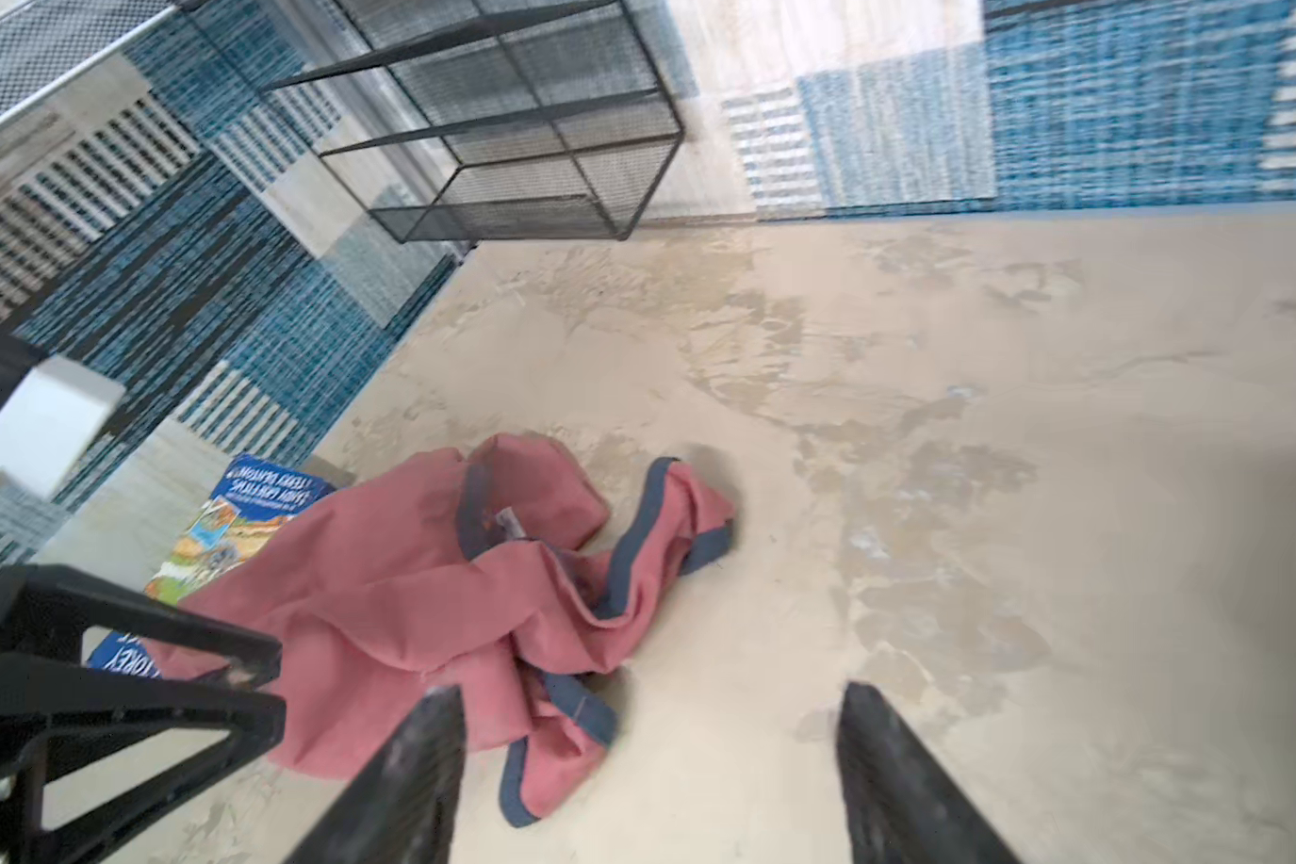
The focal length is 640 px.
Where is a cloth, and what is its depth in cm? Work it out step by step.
Position in the image: (399, 592)
Opposite edges: (385, 473), (597, 763)
Span in pixels = sqrt((597 - 385)^2 + (763 - 473)^2) = 359 px
Real span ≈ 21.7 cm
Depth = focal length * real span / span in pixels = 640 * 21.7 / 359 = 38.7 cm
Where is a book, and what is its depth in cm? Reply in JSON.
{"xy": [260, 494], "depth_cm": 59.0}
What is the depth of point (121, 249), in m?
0.593
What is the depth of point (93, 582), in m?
0.224
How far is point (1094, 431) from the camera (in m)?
0.323
